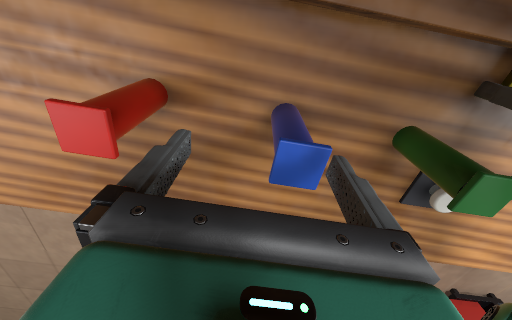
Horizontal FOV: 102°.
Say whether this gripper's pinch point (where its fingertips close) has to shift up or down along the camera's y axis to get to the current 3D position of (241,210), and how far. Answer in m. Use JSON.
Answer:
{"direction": "down", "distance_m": 0.024}

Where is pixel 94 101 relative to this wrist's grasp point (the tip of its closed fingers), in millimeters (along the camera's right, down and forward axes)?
(-155, -50, 29)

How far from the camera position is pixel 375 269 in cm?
6.6

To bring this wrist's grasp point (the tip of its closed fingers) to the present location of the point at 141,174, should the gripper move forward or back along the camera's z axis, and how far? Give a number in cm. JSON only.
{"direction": "back", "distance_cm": 6.2}

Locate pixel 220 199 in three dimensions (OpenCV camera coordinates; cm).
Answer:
(-7.0, 7.8, 40.9)

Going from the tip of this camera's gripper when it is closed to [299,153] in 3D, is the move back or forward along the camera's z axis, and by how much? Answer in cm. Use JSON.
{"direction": "forward", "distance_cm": 2.5}

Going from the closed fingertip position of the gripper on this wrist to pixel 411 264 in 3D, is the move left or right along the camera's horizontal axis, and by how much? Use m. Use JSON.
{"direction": "right", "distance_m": 0.048}

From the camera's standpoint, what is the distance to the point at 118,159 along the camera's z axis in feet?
1.203

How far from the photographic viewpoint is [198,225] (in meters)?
0.068

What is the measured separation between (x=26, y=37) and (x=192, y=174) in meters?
0.284

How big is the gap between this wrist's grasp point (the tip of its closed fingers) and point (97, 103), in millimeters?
161

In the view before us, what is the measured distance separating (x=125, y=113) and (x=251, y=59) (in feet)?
0.552

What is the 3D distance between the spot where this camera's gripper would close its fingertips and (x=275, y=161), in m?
0.034

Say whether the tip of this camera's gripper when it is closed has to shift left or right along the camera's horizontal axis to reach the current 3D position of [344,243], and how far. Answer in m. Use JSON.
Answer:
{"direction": "right", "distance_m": 0.026}

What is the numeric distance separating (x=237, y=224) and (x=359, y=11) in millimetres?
267

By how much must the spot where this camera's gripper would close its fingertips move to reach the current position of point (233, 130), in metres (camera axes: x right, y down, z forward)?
(-0.041, -0.042, 0.168)

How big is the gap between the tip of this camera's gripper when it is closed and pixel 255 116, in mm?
167

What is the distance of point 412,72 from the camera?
281 millimetres

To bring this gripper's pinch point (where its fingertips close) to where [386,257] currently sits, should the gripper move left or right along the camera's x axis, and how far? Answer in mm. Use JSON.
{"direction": "right", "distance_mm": 40}

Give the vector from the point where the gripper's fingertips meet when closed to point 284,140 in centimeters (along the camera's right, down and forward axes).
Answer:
(2.1, -1.2, 2.0)
